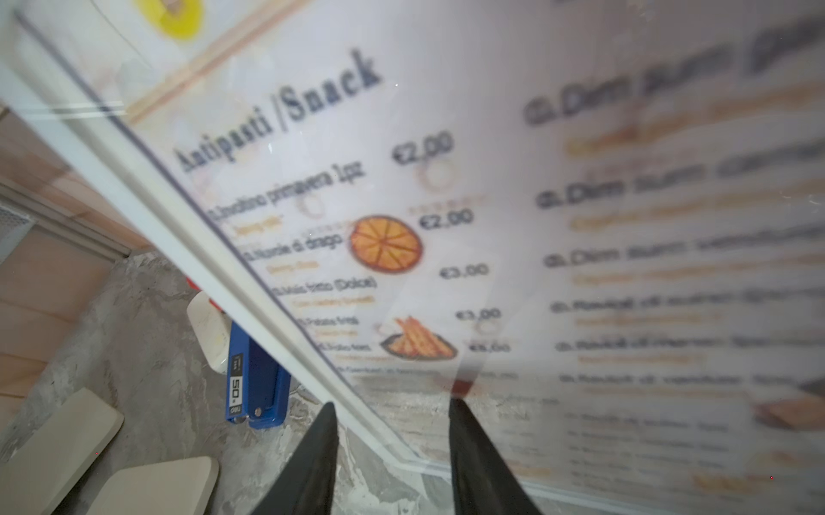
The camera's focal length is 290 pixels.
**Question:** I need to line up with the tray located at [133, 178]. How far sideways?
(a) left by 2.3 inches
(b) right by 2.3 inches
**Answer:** (a)

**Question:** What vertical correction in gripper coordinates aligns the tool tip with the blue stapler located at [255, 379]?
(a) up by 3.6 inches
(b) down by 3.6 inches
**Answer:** (b)

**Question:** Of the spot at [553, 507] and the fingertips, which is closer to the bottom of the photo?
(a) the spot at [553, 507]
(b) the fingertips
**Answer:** (a)

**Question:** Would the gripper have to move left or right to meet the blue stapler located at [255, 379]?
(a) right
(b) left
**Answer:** (b)

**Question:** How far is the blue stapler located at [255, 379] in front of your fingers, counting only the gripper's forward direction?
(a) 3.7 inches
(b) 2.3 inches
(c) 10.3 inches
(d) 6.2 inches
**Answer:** (a)

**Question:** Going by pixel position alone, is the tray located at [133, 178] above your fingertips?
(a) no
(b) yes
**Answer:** (b)

